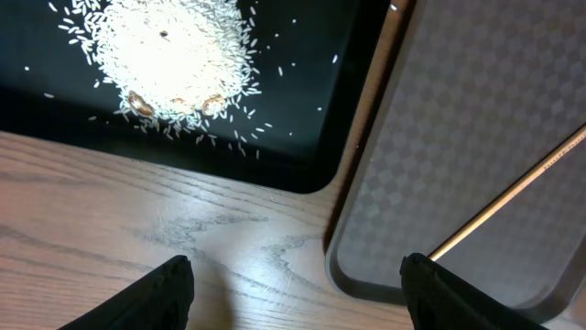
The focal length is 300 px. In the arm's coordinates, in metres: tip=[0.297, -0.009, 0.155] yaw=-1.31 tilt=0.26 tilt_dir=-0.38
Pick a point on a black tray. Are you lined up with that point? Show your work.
Black tray: pixel (336, 27)
Going straight down, the gripper lands at: (263, 158)
Error right in the picture ≈ 0.058 m
Error up in the picture ≈ 0.105 m
Picture right, in the arm's axes = (cos(yaw), sin(yaw)) = (cos(-1.31), sin(-1.31)) = (0.258, -0.966)
Picture up, in the arm's axes = (-sin(yaw), cos(yaw)) = (0.966, 0.258)
Move = error right * picture right + error up * picture up = 0.058 * (0.258, -0.966) + 0.105 * (0.966, 0.258) = (0.116, -0.029) m
Goal = tip + move = (0.297, -0.009) + (0.116, -0.029) = (0.413, -0.038) m
Length of the move = sqrt(0.116^2 + (-0.029)^2) = 0.120 m
Lined up (within 0.02 m)? 0.120 >= 0.02, so no
